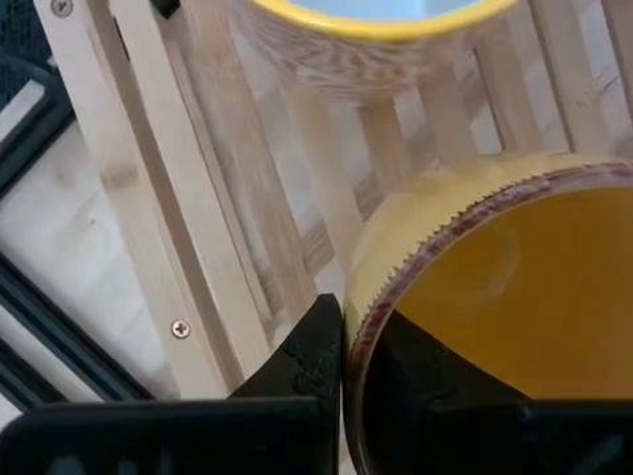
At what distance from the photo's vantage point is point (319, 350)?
0.243ft

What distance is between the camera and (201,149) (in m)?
0.188

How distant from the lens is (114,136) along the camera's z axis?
0.185 m

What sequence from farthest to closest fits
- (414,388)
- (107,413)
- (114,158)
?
(114,158)
(414,388)
(107,413)

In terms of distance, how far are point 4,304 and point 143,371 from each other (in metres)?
0.117

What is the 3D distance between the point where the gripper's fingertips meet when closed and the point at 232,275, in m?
0.093

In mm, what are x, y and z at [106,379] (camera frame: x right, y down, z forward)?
(-166, 112, 332)

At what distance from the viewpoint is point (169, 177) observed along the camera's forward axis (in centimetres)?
19.0

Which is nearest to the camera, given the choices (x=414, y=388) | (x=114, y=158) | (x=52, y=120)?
(x=414, y=388)

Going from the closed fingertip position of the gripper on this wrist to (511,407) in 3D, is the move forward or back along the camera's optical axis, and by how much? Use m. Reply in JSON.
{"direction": "back", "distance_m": 0.071}

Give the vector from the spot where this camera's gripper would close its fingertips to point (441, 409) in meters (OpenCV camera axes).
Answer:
(0.007, 0.002, -0.055)

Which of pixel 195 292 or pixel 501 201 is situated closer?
pixel 501 201

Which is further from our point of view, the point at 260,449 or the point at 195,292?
the point at 195,292

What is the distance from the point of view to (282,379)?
2.52 inches

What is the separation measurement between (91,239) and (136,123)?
19.0 centimetres

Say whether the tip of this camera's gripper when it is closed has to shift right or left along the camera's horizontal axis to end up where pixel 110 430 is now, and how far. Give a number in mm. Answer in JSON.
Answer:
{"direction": "left", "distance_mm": 26}

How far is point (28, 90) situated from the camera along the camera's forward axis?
0.321m

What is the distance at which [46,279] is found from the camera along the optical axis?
33.9 centimetres

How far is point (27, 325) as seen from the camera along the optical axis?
327 millimetres

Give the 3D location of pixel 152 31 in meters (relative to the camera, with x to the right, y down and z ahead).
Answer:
(-0.072, -0.090, 0.185)

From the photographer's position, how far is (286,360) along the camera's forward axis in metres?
0.070

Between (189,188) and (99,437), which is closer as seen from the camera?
(99,437)

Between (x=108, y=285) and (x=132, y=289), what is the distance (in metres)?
0.020

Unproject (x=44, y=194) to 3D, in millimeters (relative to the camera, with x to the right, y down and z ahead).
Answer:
(-218, -34, 337)

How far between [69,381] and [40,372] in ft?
0.082

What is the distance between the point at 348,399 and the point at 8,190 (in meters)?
0.363

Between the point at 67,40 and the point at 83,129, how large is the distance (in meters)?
0.040
